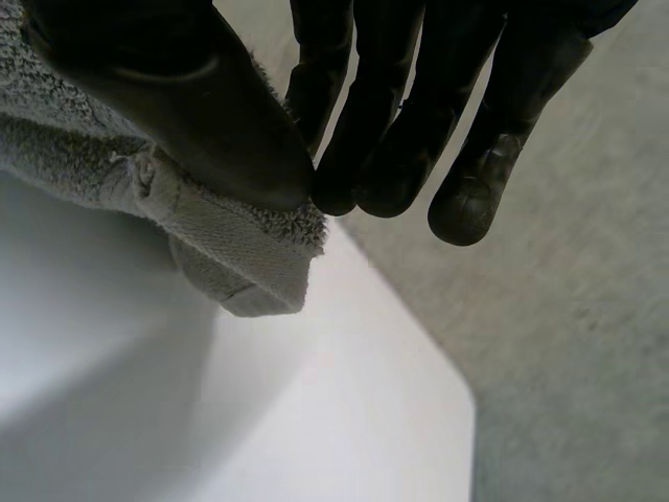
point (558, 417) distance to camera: 64.8 centimetres.
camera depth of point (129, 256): 32.8 centimetres.
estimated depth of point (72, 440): 22.0 centimetres.
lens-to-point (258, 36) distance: 68.1 centimetres.
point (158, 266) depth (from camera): 34.4 centimetres.
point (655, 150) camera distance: 52.2 centimetres.
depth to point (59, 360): 24.0 centimetres.
